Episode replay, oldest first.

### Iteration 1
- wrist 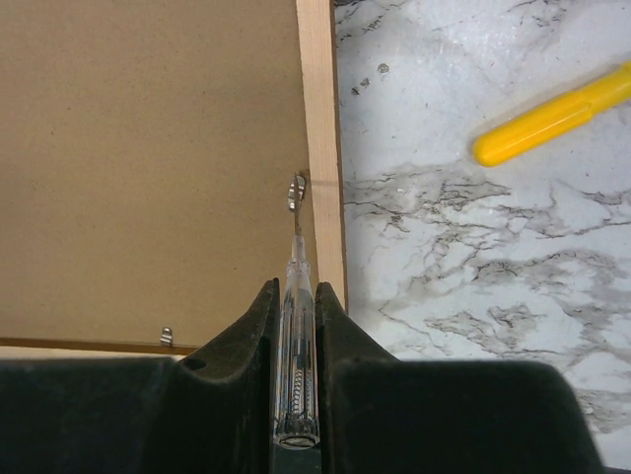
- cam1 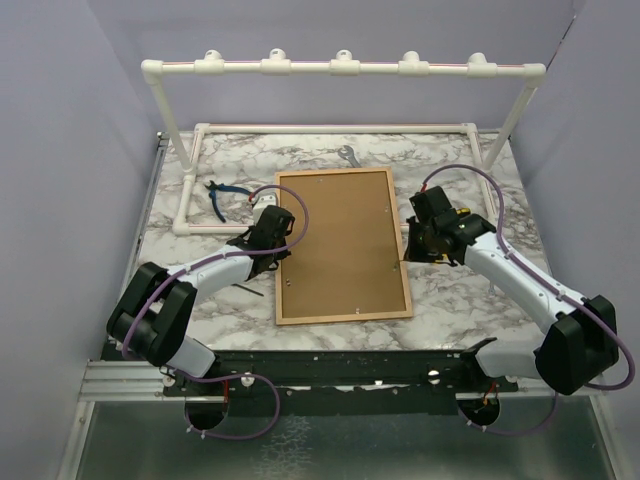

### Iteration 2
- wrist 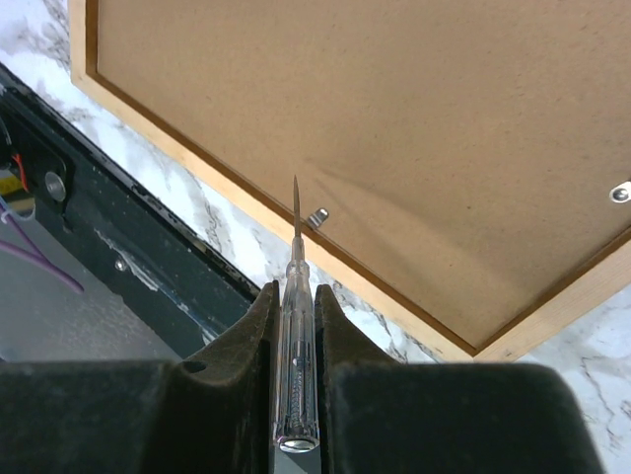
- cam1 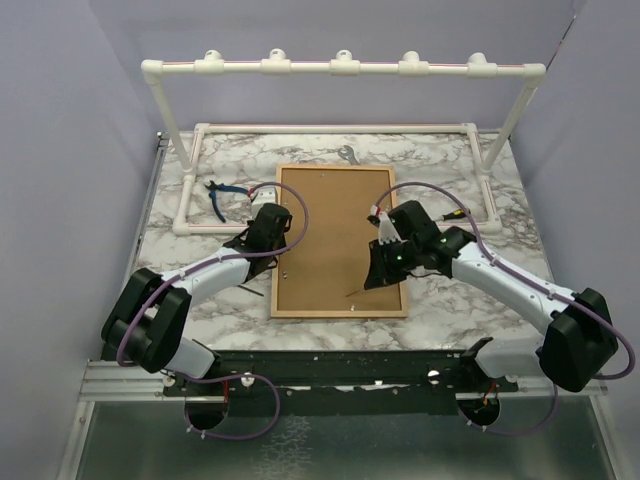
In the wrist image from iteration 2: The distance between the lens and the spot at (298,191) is 9.4 inches.
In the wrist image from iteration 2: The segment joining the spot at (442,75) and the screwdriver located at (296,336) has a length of 5.4 inches.
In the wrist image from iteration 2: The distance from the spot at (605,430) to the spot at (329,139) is 9.0 inches.
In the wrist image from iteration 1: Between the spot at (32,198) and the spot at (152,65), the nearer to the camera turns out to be the spot at (152,65).
